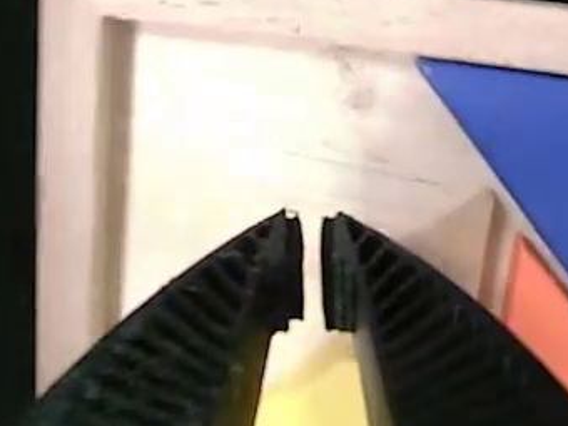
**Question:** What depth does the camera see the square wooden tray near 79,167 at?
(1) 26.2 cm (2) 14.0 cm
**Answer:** 2

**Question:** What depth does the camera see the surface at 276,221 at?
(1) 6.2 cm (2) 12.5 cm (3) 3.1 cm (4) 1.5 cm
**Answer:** 2

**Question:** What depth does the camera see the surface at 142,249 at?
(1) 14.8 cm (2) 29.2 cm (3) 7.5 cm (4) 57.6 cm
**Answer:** 1

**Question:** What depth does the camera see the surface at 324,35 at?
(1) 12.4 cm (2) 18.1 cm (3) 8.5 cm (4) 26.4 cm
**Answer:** 1

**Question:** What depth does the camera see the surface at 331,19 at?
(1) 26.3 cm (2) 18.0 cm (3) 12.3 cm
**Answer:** 3

